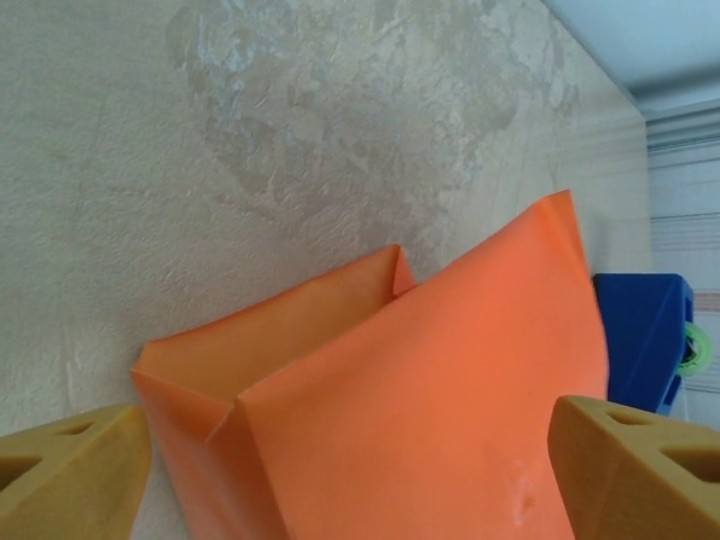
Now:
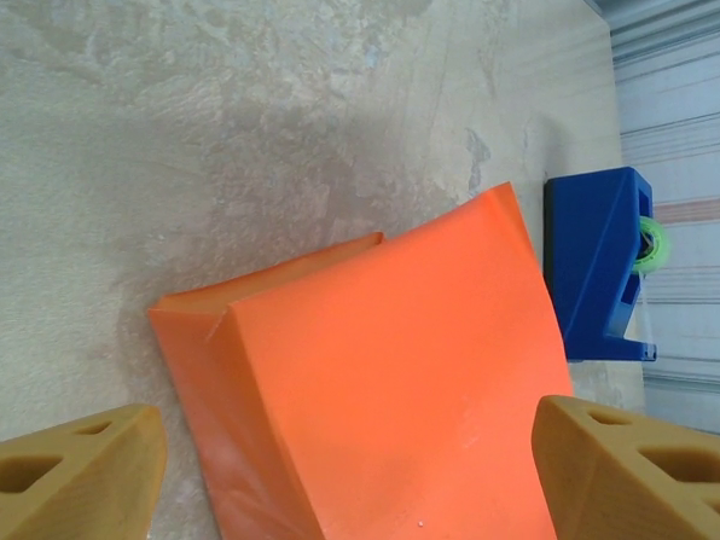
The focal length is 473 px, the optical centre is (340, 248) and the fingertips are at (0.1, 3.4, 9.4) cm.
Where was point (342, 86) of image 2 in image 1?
[447, 202]
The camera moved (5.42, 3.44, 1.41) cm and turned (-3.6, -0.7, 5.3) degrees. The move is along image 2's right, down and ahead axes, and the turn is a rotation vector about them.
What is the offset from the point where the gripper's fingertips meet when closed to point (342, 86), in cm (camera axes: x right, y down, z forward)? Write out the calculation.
Match in image 1: (447, 202)
Lens distortion: small
With the camera's turn undone = (447, 202) rotated by (3.6, 0.7, -5.3) degrees = (448, 162)
Shift in x = 448 - 342 = 106 px
Pixels from centre = 448 - 340 = 108 px
Depth = (focal length * move right - pixels from centre * move ahead) / shift = (473 * 5.42 - 108 * 1.41) / 106 = (2563.66 - 152.28) / 106 = 2411.38 / 106 = 22.7 cm
Right of the camera = (x - centre x) * depth / focal length = (342 - 340) * 22.7 / 473 = 0.1 cm
Down from the camera = (y - centre y) * depth / focal length = (86 - 248) * 22.7 / 473 = -7.8 cm
Offset = (right, down, depth) - fingertips = (0.1, -7.8, 22.7) - (0.1, 3.4, 9.4) = (0.0, -11.2, 13.3) cm
Would closing now pinch that exact spot? no
